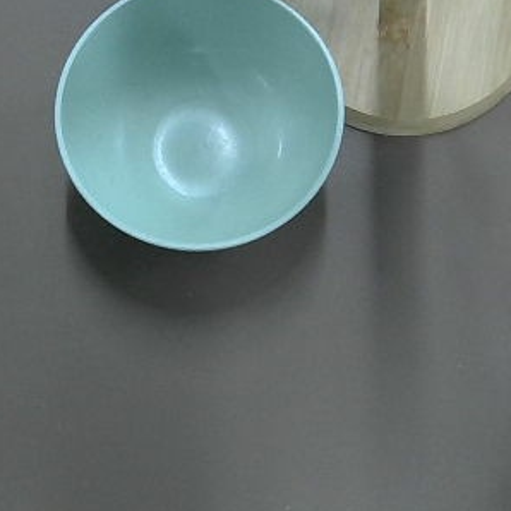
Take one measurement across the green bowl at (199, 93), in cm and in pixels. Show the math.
True size ≈ 13.4 cm
Opposite edges: (55, 114), (342, 114)
Apparent size = 342 − 55 = 287 px
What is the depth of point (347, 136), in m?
0.424
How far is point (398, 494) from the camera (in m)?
0.387
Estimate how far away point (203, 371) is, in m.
0.402
